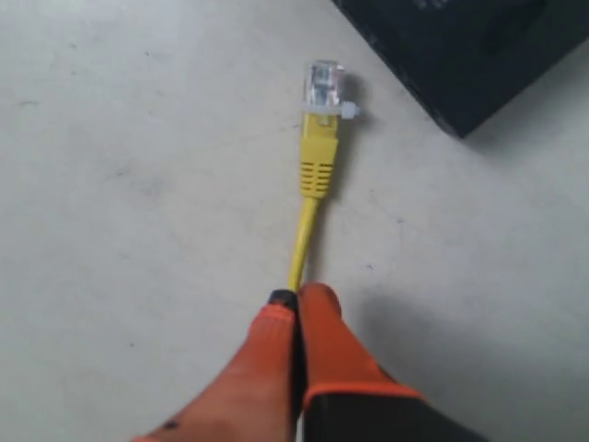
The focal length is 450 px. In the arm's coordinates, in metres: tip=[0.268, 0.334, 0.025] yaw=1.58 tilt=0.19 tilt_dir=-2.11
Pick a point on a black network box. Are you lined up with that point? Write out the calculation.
Black network box: at (465, 55)
Going straight down, the gripper lands at: (313, 276)
Error right in the image ≈ 0.036 m
Error up in the image ≈ 0.070 m
Image right, in the arm's axes = (cos(yaw), sin(yaw)) = (cos(1.58), sin(1.58)) = (-0.009, 1.000)
Image up, in the arm's axes = (-sin(yaw), cos(yaw)) = (-1.000, -0.009)
Move = error right × image right + error up × image up = 0.036 × (-0.009, 1.000) + 0.070 × (-1.000, -0.009) = (-0.070, 0.035) m
Target = tip + move = (0.268, 0.334) + (-0.070, 0.035) = (0.198, 0.369) m
Length of the move = √((-0.070)² + 0.035²) = 0.078 m
Lined up (within 0.02 m)? 0.078 ≥ 0.02, so no
